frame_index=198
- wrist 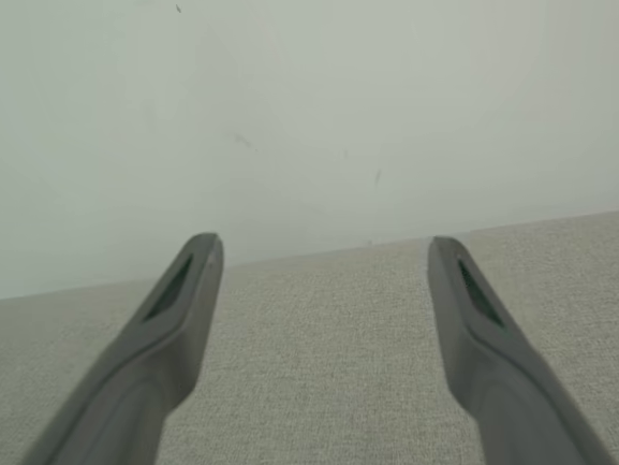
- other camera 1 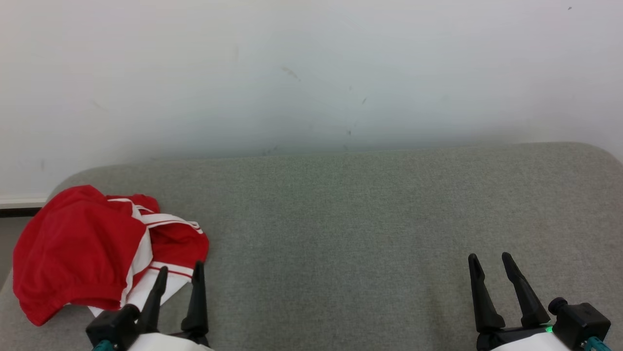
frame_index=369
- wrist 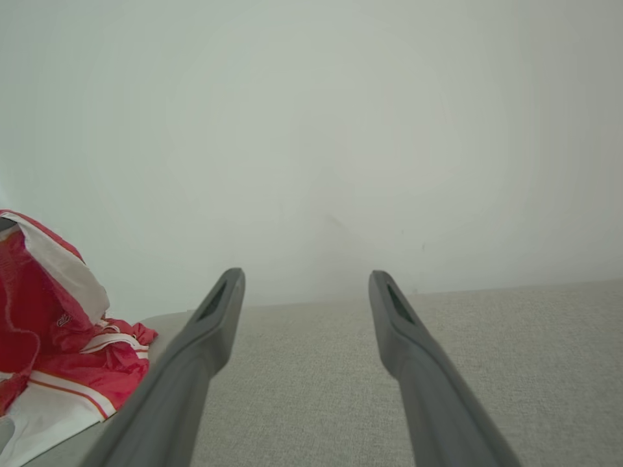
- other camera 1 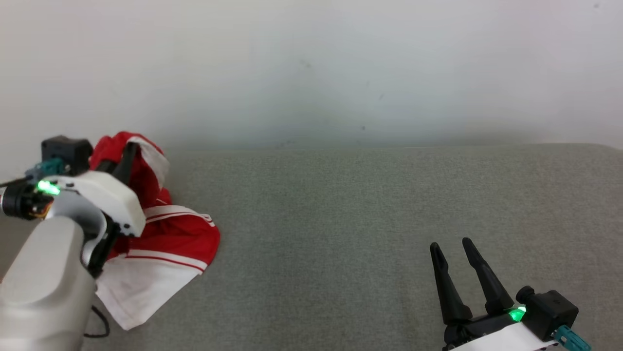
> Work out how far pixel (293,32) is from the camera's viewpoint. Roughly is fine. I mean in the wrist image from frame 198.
23 inches.
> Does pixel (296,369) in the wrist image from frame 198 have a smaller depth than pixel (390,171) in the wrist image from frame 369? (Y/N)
Y.
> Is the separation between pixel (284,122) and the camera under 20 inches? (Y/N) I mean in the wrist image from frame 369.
N.
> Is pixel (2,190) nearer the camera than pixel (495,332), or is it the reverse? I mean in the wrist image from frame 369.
Pixel (495,332).
